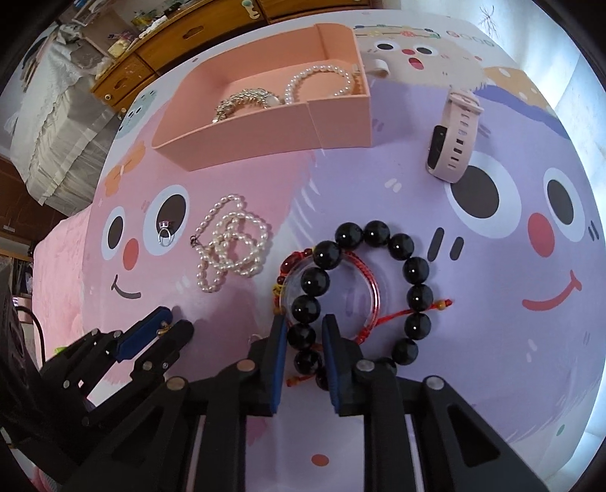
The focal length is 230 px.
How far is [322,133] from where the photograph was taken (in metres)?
0.14

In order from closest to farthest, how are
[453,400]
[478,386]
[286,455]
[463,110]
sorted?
[453,400] < [463,110] < [478,386] < [286,455]

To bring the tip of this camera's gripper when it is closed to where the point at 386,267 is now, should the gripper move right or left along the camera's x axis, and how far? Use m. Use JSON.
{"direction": "right", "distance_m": 0.047}

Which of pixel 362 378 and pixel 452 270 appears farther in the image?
pixel 452 270

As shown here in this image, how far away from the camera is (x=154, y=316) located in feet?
0.48

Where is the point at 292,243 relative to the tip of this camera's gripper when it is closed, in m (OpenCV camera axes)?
(-0.009, -0.048, 0.018)

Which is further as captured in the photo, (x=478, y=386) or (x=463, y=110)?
(x=478, y=386)

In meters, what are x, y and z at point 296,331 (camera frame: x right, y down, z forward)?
(-0.004, 0.038, 0.119)

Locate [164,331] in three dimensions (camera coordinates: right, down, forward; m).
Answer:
(-0.108, 0.055, 0.150)

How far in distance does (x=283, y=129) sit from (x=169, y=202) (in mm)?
130

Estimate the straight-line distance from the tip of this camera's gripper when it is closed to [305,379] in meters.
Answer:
0.04

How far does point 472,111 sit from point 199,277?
20.4 centimetres

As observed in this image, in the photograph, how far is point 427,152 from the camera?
5.23 inches

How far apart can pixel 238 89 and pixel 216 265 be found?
0.19 m

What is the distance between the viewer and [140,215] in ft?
0.65

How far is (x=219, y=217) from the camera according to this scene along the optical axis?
0.17 metres

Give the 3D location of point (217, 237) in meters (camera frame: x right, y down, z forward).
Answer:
(-0.062, -0.017, 0.158)

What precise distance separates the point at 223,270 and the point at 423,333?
0.13 meters

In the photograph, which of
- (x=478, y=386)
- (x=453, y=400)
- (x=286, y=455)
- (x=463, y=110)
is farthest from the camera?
(x=286, y=455)

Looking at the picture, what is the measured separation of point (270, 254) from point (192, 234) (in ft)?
0.24

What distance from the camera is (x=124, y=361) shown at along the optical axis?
0.584 feet

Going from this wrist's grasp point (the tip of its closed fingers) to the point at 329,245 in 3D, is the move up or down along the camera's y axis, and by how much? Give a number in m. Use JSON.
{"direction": "up", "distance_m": 0.045}

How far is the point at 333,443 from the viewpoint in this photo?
0.12 meters

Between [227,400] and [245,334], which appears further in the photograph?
[245,334]

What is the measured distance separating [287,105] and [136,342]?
0.612ft

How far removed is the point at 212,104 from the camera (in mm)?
195

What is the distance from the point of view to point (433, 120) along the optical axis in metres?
0.14
